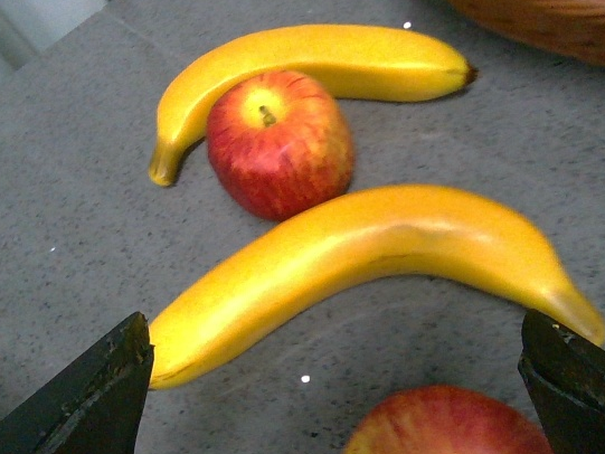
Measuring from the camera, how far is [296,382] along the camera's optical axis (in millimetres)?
202

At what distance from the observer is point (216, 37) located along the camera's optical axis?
0.34 m

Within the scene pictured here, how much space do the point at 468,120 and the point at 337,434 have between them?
180 millimetres

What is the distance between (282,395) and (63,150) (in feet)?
0.79

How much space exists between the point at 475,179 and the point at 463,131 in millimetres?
33

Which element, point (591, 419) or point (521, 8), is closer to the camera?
point (591, 419)

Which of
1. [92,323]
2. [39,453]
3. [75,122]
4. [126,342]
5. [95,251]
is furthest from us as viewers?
[75,122]

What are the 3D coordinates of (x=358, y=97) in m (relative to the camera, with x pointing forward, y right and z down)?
(0.271, 0.034, -0.078)

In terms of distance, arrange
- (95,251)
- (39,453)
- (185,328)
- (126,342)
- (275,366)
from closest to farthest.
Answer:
1. (39,453)
2. (126,342)
3. (185,328)
4. (275,366)
5. (95,251)

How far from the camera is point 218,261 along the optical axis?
24.2 centimetres

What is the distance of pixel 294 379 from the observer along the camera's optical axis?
0.20m

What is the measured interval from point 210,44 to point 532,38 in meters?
0.22

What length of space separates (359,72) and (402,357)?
0.499 ft

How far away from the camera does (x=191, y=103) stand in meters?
0.27

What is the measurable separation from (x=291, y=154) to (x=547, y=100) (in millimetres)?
157

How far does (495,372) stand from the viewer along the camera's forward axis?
189mm

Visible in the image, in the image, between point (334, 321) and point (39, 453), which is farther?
point (334, 321)

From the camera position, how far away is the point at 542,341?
9.2 centimetres

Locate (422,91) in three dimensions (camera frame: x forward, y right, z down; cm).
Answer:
(25.1, 6.7, -7.6)

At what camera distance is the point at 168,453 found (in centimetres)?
19.8

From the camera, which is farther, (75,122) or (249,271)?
(75,122)

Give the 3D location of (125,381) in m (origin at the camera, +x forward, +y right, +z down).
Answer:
(0.086, -0.035, 0.030)

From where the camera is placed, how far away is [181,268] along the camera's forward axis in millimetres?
244
